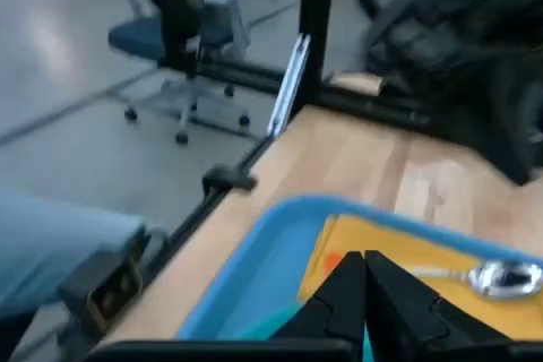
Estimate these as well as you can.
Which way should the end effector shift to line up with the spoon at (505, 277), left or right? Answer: Right
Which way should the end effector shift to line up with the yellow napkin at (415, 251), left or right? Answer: Right
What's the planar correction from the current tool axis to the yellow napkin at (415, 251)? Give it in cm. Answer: 8.1 centimeters to the right and 12.1 centimeters down
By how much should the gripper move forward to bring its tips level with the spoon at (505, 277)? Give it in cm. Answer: 20.0 centimeters
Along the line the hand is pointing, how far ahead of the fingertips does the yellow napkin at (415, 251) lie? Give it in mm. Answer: 232 millimeters
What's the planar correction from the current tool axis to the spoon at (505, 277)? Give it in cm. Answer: 15.9 centimeters to the right and 13.1 centimeters down
